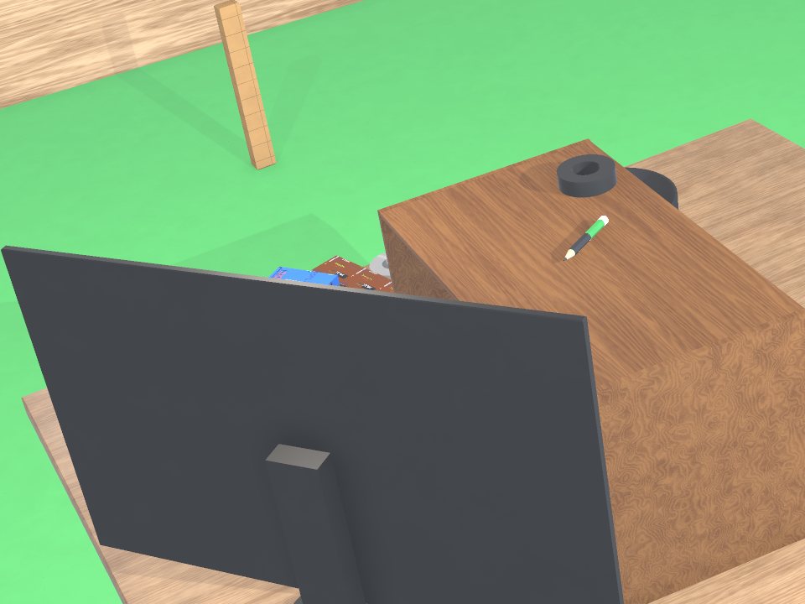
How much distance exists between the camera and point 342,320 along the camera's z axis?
4.690 feet

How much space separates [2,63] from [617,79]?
186.4 cm

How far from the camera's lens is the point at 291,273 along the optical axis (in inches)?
89.69

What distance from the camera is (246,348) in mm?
1502

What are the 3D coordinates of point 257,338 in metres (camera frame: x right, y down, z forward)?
(-0.128, 0.032, 1.489)

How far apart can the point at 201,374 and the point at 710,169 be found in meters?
1.12

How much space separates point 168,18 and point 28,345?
162.5cm

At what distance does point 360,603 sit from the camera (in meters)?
1.61

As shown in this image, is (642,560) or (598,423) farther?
(642,560)

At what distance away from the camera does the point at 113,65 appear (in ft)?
17.12

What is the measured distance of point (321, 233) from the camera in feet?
13.60

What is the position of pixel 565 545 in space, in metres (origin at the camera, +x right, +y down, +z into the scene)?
(0.141, 0.210, 1.456)

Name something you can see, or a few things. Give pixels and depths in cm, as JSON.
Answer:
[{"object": "pencil", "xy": [586, 236], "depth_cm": 177.2}]

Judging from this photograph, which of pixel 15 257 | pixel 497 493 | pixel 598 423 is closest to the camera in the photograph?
pixel 598 423

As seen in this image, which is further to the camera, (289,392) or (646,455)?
(646,455)

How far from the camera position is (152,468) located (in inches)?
65.29

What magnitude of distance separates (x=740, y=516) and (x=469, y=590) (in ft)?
1.04

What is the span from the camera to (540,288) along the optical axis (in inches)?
67.57
